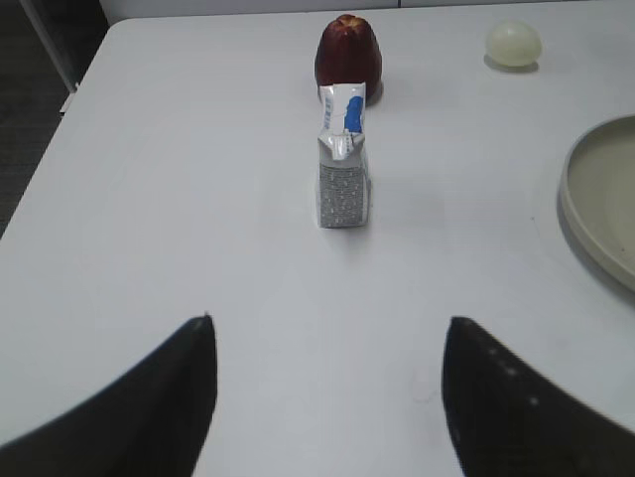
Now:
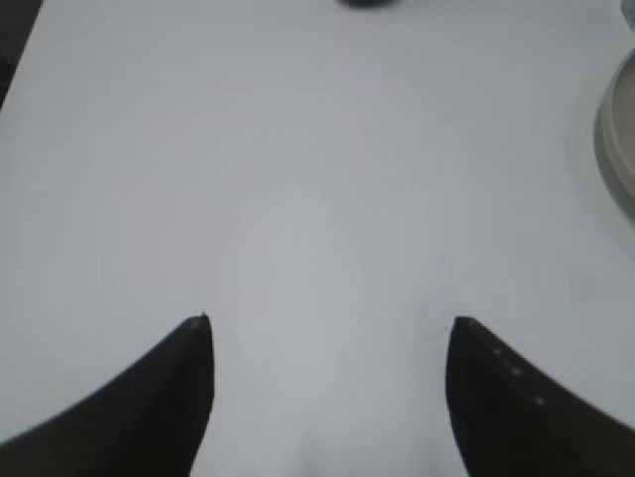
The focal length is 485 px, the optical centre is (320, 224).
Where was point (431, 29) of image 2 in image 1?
[398, 110]
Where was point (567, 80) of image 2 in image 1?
[520, 150]
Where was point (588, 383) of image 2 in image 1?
hidden
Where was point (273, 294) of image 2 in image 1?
[262, 348]
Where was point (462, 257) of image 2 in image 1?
[439, 307]
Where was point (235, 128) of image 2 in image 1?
[225, 198]
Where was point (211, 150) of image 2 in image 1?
[203, 217]
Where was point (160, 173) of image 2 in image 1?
[154, 239]
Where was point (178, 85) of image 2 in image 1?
[172, 162]
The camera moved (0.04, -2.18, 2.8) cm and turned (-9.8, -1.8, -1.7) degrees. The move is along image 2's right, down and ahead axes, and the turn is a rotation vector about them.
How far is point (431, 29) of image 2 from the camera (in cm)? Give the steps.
In image 1: (398, 110)
Lens distortion: small
Corrected for the turn = (398, 110) rotated by (9.8, 1.8, 1.7) degrees = (424, 20)
Disparity in y = 20 - 29 = -9 px, too small to triangulate
Depth by eye ~ 46.4 cm
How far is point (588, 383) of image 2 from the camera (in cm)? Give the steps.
In image 1: hidden, so can't triangulate
Depth by eye ~ 31.0 cm
